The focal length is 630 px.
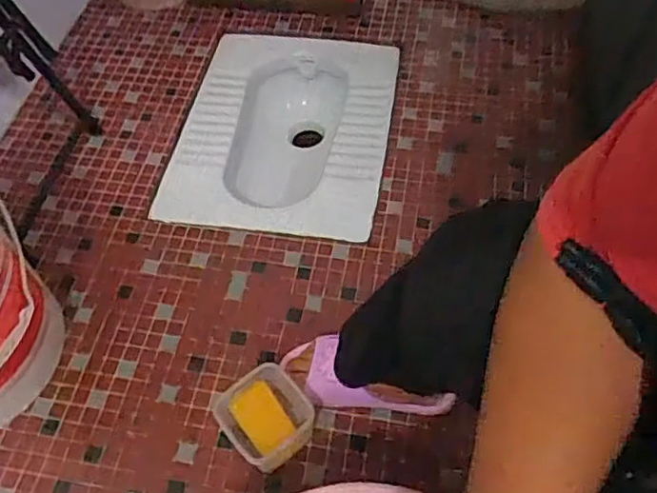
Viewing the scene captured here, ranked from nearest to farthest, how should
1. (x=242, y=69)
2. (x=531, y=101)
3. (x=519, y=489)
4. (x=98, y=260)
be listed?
(x=519, y=489) → (x=98, y=260) → (x=531, y=101) → (x=242, y=69)

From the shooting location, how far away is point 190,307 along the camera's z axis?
0.965m

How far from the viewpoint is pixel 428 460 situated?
31.56 inches

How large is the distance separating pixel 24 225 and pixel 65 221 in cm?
6.8

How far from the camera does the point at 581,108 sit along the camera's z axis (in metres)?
1.067

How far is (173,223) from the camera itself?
104.5cm

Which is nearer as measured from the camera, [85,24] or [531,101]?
[531,101]

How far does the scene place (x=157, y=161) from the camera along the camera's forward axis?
3.723ft

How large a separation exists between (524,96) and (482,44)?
153 mm

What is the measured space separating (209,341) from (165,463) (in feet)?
0.604

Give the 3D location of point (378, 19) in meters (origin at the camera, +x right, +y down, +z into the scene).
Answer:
(0.103, -0.469, 1.295)

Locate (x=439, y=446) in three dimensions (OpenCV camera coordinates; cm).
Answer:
(14.3, 25.8, 80.6)

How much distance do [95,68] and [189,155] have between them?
0.986 feet

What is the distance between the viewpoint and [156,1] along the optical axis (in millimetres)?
1309

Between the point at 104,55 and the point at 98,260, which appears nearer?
the point at 98,260

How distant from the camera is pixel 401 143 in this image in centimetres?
111.5

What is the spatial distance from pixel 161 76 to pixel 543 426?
3.588ft

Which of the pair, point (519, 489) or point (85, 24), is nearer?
point (519, 489)

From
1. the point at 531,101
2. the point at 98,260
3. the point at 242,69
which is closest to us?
the point at 98,260

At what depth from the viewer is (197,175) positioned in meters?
1.112

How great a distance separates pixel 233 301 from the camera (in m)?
0.962

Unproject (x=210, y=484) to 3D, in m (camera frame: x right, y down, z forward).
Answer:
(-0.153, 0.310, 0.815)

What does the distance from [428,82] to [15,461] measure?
0.930 metres
